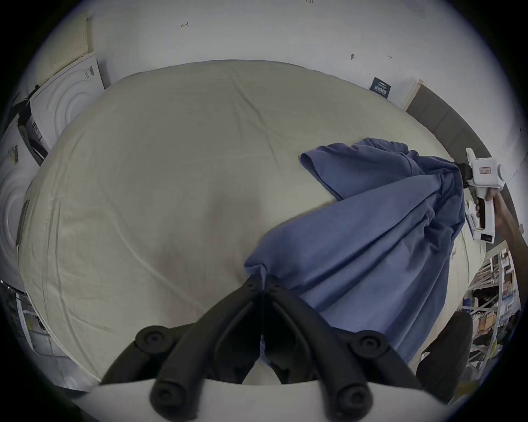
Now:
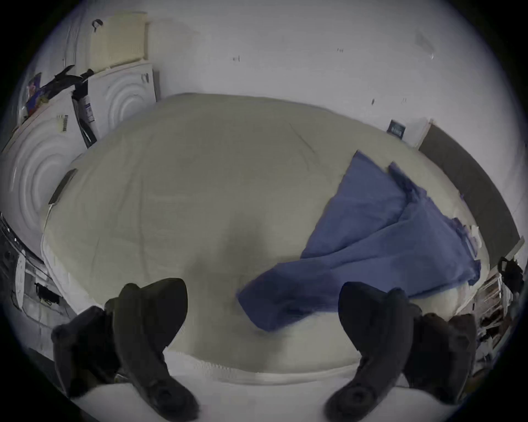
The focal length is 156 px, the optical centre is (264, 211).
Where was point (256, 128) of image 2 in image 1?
[181, 97]
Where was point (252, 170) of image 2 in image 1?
[145, 164]
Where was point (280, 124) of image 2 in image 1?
[217, 85]
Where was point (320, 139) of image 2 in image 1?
[270, 96]
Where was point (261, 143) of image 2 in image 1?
[175, 116]
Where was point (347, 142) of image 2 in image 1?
[312, 97]
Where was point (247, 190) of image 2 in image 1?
[130, 201]
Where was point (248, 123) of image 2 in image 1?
[175, 93]
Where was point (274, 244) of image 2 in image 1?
[149, 292]
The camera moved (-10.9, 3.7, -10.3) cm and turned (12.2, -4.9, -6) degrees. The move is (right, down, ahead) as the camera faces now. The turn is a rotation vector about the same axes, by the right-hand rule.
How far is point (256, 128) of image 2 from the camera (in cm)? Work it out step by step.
In image 1: (181, 97)
Lens distortion: too large to triangulate
Depth by eye ≈ 41.2 cm
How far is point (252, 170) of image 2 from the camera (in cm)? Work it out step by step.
In image 1: (145, 164)
Lens distortion: too large to triangulate
Depth by eye ≈ 28.0 cm
